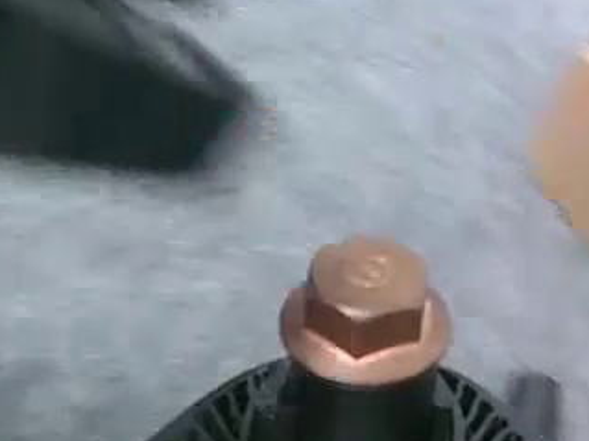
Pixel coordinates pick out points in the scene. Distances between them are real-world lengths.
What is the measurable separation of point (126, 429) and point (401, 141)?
166mm

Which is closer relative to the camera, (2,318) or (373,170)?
(2,318)

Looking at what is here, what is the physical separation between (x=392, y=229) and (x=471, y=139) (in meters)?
0.069

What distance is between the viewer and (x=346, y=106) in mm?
362

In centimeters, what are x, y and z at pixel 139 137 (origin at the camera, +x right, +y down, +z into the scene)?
(-1.6, -0.9, 9.2)

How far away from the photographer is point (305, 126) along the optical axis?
349 millimetres

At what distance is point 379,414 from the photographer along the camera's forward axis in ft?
0.354

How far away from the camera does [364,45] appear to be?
1.275 feet

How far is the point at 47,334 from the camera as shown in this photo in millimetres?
273

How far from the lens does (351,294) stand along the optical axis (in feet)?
0.336

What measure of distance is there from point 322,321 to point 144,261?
0.654 ft

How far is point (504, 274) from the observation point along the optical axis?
0.323m

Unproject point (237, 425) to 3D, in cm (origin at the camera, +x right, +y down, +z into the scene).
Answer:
(-0.7, 2.6, 11.0)

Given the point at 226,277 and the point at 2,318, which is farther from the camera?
the point at 226,277

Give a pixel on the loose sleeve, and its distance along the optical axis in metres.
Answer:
[536,403], 0.287 metres

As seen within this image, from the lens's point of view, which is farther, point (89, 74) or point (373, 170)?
point (373, 170)

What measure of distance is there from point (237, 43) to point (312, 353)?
28.4 cm

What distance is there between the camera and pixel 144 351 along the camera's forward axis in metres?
0.277
